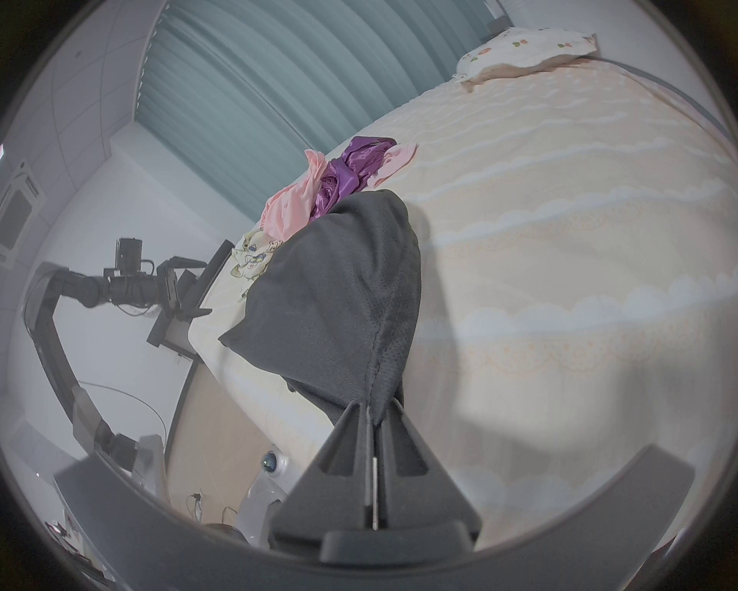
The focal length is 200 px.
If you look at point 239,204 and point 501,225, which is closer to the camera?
point 501,225

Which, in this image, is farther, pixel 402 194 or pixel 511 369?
pixel 402 194

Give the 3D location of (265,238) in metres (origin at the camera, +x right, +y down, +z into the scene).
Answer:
(-0.250, -0.140, 0.443)

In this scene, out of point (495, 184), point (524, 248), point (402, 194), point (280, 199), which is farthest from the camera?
point (280, 199)

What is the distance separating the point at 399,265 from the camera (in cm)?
12.6

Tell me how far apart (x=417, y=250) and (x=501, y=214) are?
0.228 feet

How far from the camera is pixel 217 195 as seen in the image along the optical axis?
6.999 feet

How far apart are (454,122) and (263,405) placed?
49.9 cm

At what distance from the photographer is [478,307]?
102 millimetres

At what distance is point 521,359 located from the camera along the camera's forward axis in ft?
0.248

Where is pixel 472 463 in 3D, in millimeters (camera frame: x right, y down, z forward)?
(45, 72, 64)

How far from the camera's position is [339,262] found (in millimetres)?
147

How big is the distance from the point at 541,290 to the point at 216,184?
124.98 inches

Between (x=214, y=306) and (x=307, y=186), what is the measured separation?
0.633 m

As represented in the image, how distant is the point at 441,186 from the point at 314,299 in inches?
6.68

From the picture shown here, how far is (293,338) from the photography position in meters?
0.152

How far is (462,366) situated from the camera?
0.091 m

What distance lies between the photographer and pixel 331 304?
0.137 meters

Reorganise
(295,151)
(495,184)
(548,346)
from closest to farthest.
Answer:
1. (548,346)
2. (495,184)
3. (295,151)

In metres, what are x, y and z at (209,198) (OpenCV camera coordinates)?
(-2.122, -1.307, 2.062)

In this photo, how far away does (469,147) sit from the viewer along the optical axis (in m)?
0.195

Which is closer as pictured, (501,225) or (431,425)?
(431,425)

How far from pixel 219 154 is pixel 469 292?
9.158 ft
